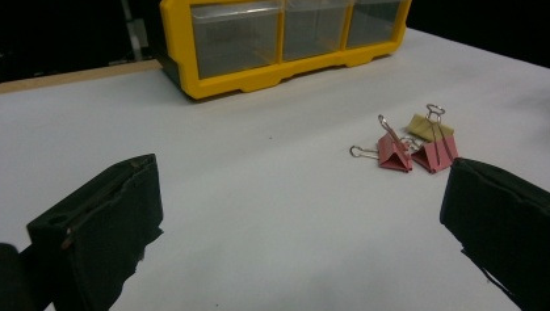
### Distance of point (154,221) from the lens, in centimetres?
9

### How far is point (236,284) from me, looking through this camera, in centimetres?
17

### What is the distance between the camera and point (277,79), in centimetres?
38

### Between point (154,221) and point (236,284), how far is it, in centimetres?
11

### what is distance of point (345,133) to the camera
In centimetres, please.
31

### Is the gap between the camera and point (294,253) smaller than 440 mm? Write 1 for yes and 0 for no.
1

